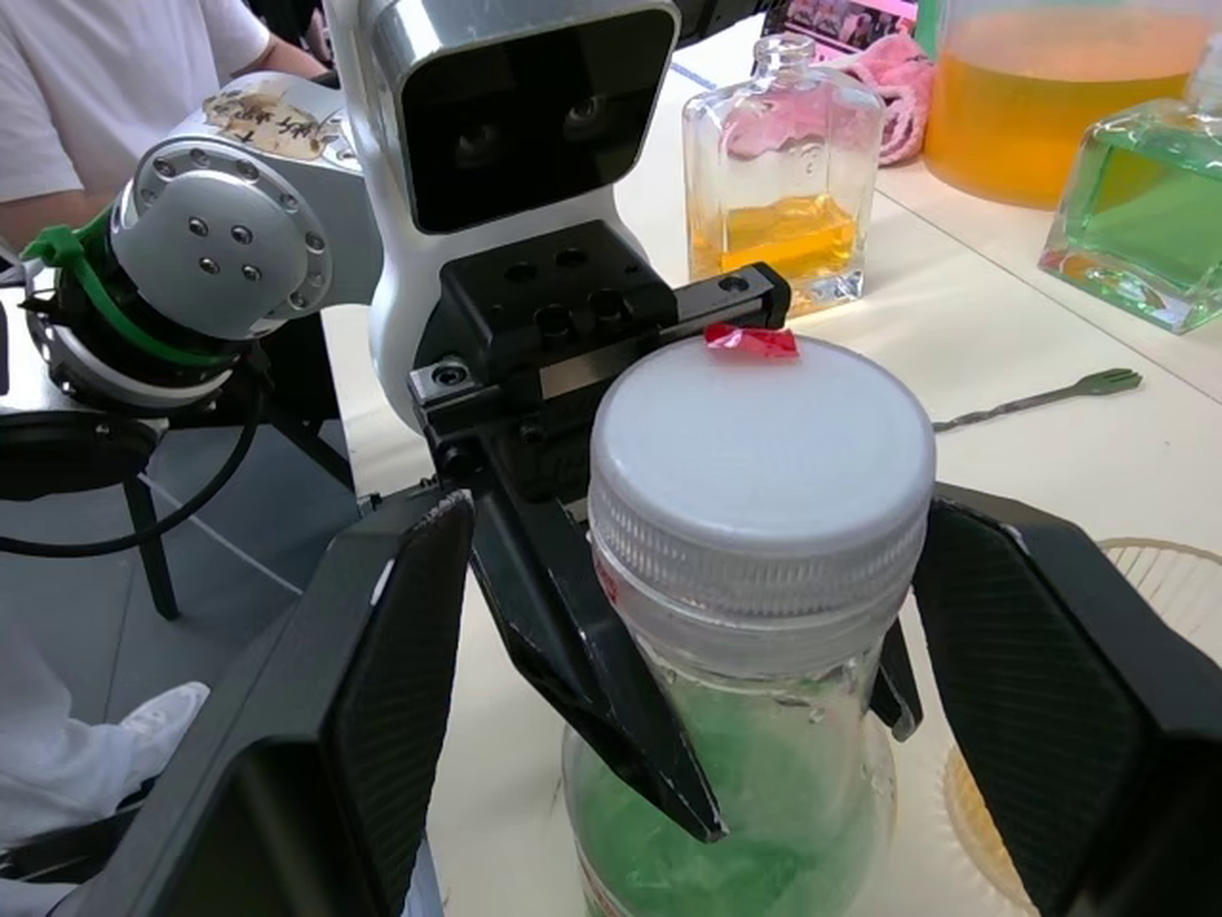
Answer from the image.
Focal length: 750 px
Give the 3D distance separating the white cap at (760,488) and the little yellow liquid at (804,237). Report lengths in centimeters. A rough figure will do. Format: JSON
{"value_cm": 37}
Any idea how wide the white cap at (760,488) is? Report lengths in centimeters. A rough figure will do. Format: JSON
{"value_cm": 4}
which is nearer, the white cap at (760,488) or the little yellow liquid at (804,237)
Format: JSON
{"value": "white cap"}
